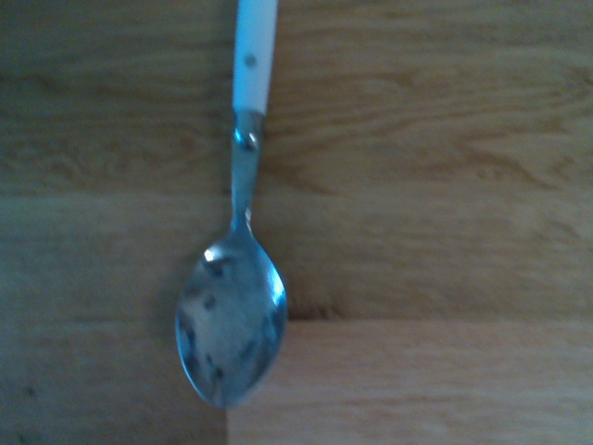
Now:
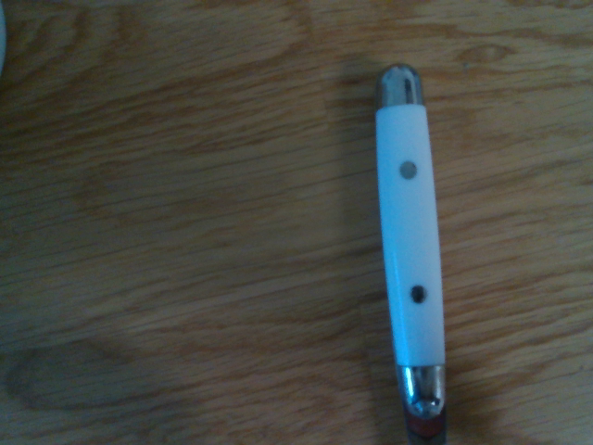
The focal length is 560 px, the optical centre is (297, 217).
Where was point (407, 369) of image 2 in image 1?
[238, 112]
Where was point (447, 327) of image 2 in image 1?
[279, 105]
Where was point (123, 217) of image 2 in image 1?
out of view
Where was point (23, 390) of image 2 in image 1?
out of view
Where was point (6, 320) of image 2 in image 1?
out of view
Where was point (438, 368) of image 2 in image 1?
[259, 115]
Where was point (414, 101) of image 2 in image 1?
out of view
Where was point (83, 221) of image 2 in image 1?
out of view
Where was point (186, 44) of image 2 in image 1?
out of view
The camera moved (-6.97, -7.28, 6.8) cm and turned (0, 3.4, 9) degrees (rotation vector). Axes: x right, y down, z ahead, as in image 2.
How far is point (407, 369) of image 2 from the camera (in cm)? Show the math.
In image 1: (238, 112)
Lens distortion: small
Corrected for the turn = (238, 112) rotated by (0, -3.4, -9) degrees = (188, 124)
Shift in y = 124 − 369 = -245 px
Pixels from centre = 124 − 217 = -93 px
Depth = (focal length × move down − pixels from centre × move ahead) ÷ shift = (560 × (-7.28) − (-93) × 6.8) ÷ (-245) = (-4076.8 − (-632.4)) ÷ (-245) = -3444.4 ÷ (-245) = 14.1 cm
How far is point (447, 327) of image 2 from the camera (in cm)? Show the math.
In image 1: (279, 105)
Lens distortion: small
Corrected for the turn = (279, 105) rotated by (0, -3.4, -9) degrees = (228, 111)
Shift in x = 228 − 447 = -219 px
Pixels from centre = 228 − 297 = -69 px
Depth = (focal length × move right − pixels from centre × move ahead) ÷ shift = (560 × (-6.97) − (-69) × 6.8) ÷ (-219) = (-3903.2 − (-469.2)) ÷ (-219) = -3434 ÷ (-219) = 15.7 cm
